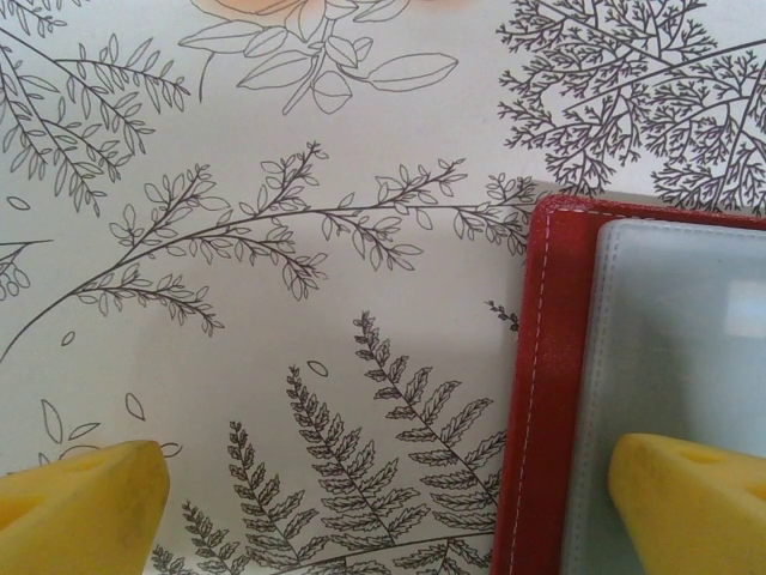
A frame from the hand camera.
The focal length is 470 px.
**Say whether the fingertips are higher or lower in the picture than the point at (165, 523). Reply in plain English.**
In the picture, the fingertips appear higher than the point at (165, 523).

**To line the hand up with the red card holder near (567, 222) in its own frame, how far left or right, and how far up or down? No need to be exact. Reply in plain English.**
The alignment correction needed for the red card holder near (567, 222) in the tool frame is 0.04 meters right and 0.04 meters up.

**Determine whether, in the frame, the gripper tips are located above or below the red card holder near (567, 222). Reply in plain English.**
The gripper tips appear below the red card holder near (567, 222) in the frame.

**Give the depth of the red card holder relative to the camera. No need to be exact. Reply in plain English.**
Along the camera's viewing axis, the red card holder is 0.10 meters out.

